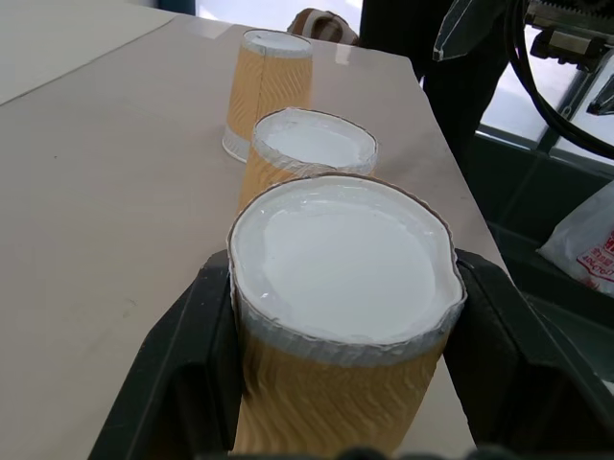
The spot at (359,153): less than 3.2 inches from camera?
no
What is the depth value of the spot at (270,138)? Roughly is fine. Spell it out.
six inches
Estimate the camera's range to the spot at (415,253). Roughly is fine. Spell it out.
three inches
